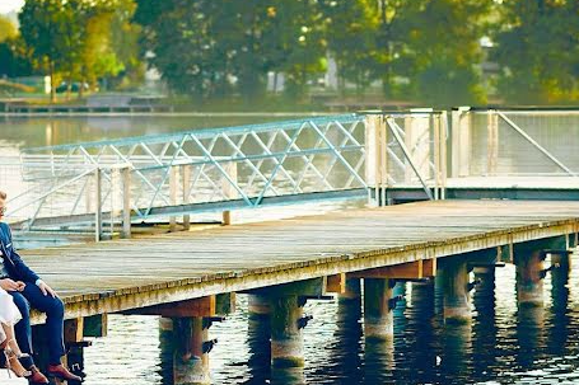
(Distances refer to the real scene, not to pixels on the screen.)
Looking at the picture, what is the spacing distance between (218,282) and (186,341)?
114 centimetres

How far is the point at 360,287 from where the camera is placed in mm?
36191

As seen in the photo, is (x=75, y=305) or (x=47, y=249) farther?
(x=47, y=249)

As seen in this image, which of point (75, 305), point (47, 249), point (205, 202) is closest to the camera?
point (75, 305)

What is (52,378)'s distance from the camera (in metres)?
23.4

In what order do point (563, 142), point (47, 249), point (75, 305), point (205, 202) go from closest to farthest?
1. point (75, 305)
2. point (47, 249)
3. point (205, 202)
4. point (563, 142)

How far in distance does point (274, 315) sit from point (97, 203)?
17.9 ft

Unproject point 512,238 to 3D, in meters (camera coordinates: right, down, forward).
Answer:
(3.54, 0.73, 33.03)

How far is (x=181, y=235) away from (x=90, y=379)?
4437 millimetres

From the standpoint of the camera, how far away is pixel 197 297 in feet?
85.0

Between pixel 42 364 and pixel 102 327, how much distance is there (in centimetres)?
121

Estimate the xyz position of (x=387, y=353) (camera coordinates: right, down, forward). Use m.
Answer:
(1.44, 2.38, 30.58)

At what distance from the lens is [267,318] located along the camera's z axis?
3186 cm

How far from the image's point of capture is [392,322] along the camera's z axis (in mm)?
32307

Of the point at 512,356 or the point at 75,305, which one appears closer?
the point at 75,305

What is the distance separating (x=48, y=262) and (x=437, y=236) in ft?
20.8

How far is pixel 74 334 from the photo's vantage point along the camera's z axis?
23.9m

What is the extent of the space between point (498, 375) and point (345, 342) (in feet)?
13.3

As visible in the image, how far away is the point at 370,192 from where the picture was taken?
132 feet

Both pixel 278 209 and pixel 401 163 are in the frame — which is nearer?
pixel 401 163

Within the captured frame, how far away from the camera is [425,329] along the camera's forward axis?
111 ft

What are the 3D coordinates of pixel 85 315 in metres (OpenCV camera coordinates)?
(-2.33, 1.41, 23.80)

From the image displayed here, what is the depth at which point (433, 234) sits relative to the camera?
3190 centimetres
